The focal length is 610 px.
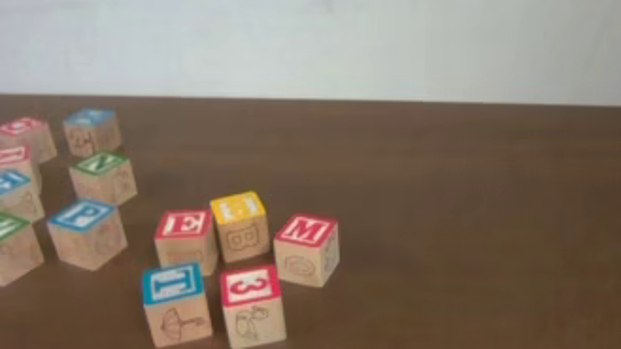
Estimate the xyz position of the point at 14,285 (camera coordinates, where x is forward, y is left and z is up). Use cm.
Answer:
(41.0, 17.8, -6.8)

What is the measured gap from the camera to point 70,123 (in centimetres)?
54.7

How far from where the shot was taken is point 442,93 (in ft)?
2.014

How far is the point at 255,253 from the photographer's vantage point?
41.3 cm

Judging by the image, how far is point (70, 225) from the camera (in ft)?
1.339

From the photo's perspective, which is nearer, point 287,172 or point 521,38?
point 287,172

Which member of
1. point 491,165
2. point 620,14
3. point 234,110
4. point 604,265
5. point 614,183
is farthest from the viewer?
point 234,110

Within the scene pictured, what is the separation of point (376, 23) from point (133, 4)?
0.235 metres

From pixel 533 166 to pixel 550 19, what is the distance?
0.162 metres

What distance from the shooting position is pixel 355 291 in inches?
14.77

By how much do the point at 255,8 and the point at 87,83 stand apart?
0.660ft

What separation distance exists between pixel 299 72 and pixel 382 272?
0.299 metres

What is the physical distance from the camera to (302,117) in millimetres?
603

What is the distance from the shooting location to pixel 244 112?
62.5 centimetres

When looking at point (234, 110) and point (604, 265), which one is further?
point (234, 110)

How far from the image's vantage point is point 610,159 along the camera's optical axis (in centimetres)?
49.1

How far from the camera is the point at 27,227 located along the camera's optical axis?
417 mm

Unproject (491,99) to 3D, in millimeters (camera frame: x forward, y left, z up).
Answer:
(607, -186, 78)

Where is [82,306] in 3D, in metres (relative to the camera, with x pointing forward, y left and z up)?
(0.386, 0.131, -0.077)

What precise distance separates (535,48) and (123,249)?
1.335 feet

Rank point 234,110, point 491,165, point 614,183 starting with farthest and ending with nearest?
point 234,110
point 491,165
point 614,183

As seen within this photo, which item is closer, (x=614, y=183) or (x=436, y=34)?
(x=614, y=183)

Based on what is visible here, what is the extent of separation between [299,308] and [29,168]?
9.86 inches
